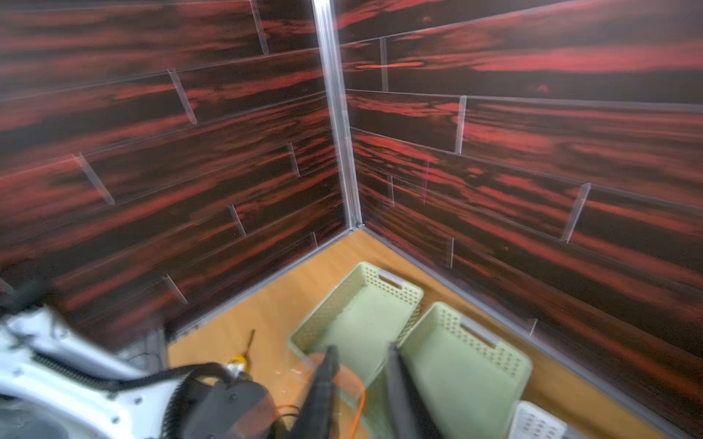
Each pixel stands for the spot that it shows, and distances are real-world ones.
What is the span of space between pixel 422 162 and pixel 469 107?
7.16 inches

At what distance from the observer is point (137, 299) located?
2.202 feet

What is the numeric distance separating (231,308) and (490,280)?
0.755 m

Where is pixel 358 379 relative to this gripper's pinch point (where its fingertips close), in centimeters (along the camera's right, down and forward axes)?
(0.0, 29.6, 46.0)

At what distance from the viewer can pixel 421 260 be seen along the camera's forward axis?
82.7 centimetres

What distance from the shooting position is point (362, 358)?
0.591 meters

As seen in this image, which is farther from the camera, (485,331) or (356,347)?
(356,347)

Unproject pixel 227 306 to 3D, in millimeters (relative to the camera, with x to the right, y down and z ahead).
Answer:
(-435, 279, 809)

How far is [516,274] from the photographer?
22.02 inches

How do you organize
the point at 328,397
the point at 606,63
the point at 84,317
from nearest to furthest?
the point at 328,397 < the point at 606,63 < the point at 84,317

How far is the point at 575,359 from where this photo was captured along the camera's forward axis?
1.752 feet

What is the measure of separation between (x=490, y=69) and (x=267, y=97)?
56.8 cm

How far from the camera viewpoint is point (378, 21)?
575 mm

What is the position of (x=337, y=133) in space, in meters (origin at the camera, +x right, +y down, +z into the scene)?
(-0.076, -0.276, 0.872)

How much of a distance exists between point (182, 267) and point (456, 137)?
808mm

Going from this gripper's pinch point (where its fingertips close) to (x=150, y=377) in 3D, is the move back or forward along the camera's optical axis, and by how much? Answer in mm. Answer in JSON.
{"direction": "forward", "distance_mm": 119}

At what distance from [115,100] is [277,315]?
24.00 inches

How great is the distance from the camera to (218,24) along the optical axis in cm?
58.0

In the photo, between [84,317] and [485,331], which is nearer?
[485,331]

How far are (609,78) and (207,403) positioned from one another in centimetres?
57.0

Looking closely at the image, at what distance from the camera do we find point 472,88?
0.465 meters

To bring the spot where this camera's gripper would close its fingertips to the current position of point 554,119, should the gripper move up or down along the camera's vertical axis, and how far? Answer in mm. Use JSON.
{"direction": "up", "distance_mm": 193}

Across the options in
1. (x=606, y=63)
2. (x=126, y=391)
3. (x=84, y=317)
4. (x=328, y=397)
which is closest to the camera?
(x=328, y=397)

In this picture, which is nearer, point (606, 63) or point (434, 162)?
point (606, 63)

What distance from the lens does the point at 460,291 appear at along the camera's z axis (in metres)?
0.722

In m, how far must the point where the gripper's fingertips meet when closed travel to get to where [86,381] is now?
0.267

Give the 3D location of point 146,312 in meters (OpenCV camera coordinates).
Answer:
(-0.604, 0.257, 0.695)
